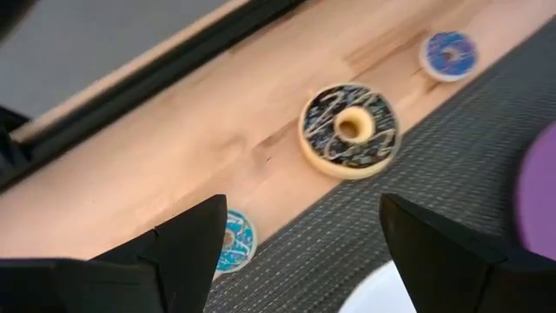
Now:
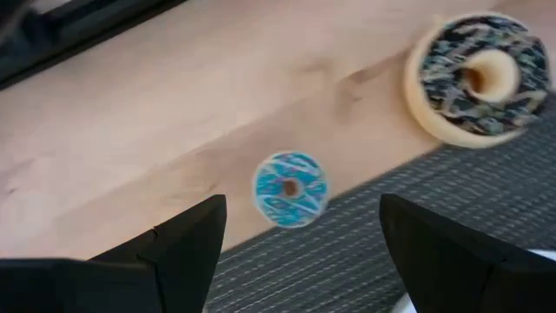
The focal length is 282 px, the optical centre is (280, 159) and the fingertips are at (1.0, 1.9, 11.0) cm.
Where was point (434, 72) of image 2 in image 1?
[312, 130]
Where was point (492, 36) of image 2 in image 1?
[347, 98]
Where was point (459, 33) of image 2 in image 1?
[324, 100]
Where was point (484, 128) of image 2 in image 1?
[357, 162]
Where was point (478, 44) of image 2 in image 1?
[338, 105]
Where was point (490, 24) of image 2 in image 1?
[345, 90]
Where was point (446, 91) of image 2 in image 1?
[324, 141]
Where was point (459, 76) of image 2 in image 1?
[332, 129]
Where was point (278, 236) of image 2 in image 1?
[224, 283]
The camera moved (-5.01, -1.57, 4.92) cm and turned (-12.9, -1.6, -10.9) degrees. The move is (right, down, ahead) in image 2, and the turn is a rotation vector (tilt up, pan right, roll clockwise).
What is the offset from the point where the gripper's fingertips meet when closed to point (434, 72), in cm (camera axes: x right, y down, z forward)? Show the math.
In image 1: (312, 130)
Lens distortion: small
Corrected for the turn = (312, 130) rotated by (12.9, 1.6, 10.9) degrees = (333, 71)
Disparity in x = 333 - 434 = -101 px
Pixels from centre = 333 - 280 = 53 px
Depth = (focal length × move right - pixels from centre × move ahead) / disparity = (282 × (-5.01) - 53 × 4.92) / (-101) = (-1412.82 - 260.76) / (-101) = -1673.58 / (-101) = 16.6 cm
Right of the camera = (x - centre x) × depth / focal length = (434 - 280) × 16.6 / 282 = 9.1 cm
Down from the camera = (y - centre y) × depth / focal length = (72 - 159) × 16.6 / 282 = -5.1 cm
Offset = (right, down, depth) - fingertips = (9.1, -5.1, 16.6) - (1.0, 1.9, 11.0) = (8.1, -7.0, 5.6) cm
If I closed now, would that point be between the fingertips? no
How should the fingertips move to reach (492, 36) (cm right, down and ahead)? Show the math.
In image 1: (347, 98)
Lens distortion: small
Corrected for the turn = (347, 98) rotated by (12.9, 1.6, 10.9) degrees = (378, 43)
Disparity in x = 378 - 492 = -114 px
Pixels from centre = 378 - 280 = 98 px
Depth = (focal length × move right - pixels from centre × move ahead) / disparity = (282 × (-5.01) - 98 × 4.92) / (-114) = (-1412.82 - 482.16) / (-114) = -1894.98 / (-114) = 16.6 cm
Right of the camera ≈ 12.7 cm
Down from the camera ≈ -7.4 cm
Offset = (right, down, depth) - fingertips = (12.7, -7.4, 16.6) - (1.0, 1.9, 11.0) = (11.7, -9.3, 5.6) cm
If I closed now, would that point be between the fingertips? no
